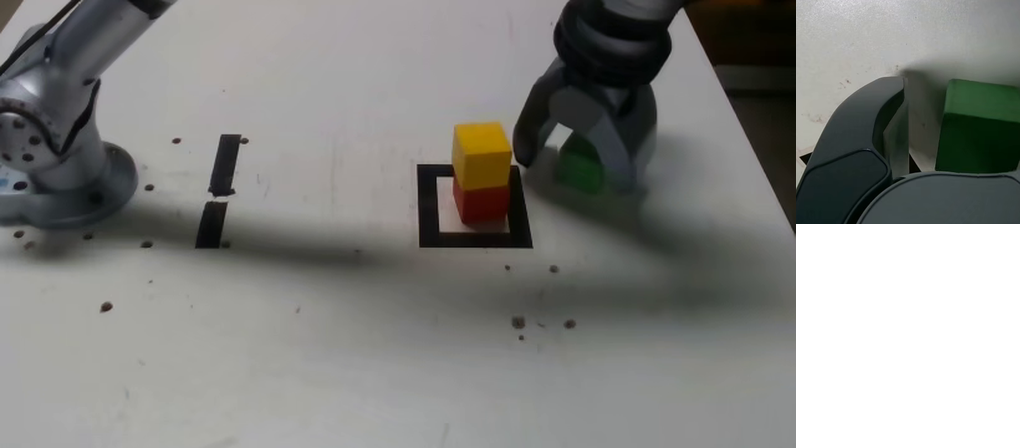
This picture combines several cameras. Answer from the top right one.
Guess how far point (995, 65) is from the lens. Give it in inches. Number only.
5.4

camera to point (806, 155) distance pls
Give it in inches. Number only.
8.3

I'm checking: point (934, 7) further than 3 inches from the camera? (yes/no)
Yes

